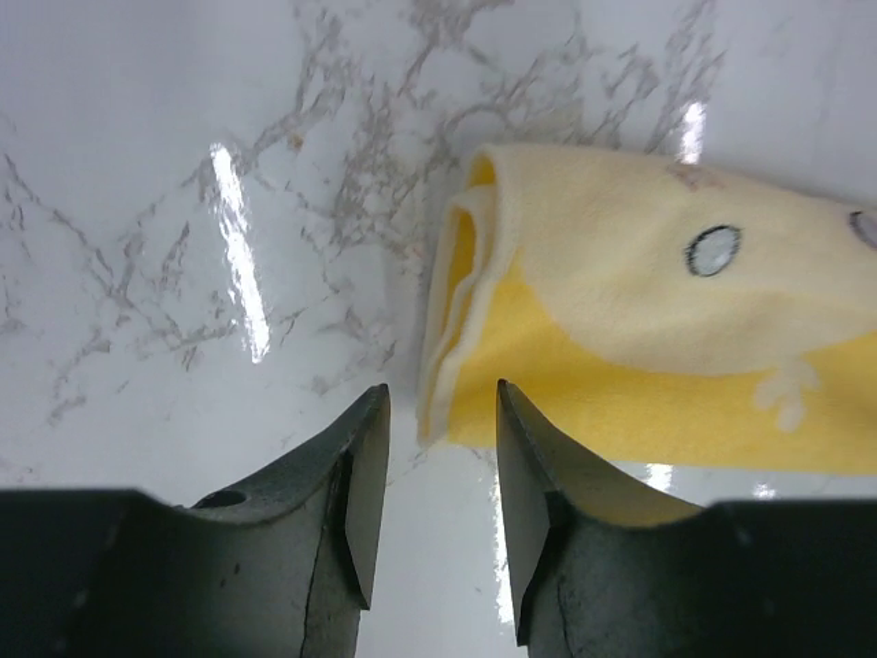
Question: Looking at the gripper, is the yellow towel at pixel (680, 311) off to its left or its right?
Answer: Right

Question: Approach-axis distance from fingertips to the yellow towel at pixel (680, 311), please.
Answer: 0.052 metres

